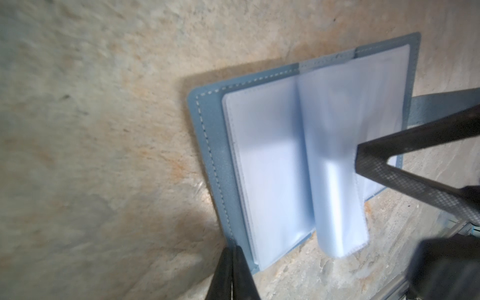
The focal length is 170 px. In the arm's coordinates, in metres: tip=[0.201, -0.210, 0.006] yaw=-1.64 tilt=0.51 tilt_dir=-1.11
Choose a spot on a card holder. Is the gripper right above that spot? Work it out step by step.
Card holder: at (207, 155)
Going straight down, the gripper lands at: (227, 252)
Error right in the image ≈ -0.011 m
Error up in the image ≈ 0.055 m
Image right, in the arm's axes = (cos(yaw), sin(yaw)) = (cos(-1.64), sin(-1.64)) = (-0.069, -0.998)
Image up, in the arm's axes = (-sin(yaw), cos(yaw)) = (0.998, -0.069)
Move = error right × image right + error up × image up = -0.011 × (-0.069, -0.998) + 0.055 × (0.998, -0.069) = (0.056, 0.007) m
New position = tip + move = (0.201, -0.210) + (0.056, 0.007) = (0.257, -0.203) m
Length of the move = √(0.056² + 0.007²) = 0.056 m
Lined up (within 0.02 m)? 0.056 ≥ 0.02, so no
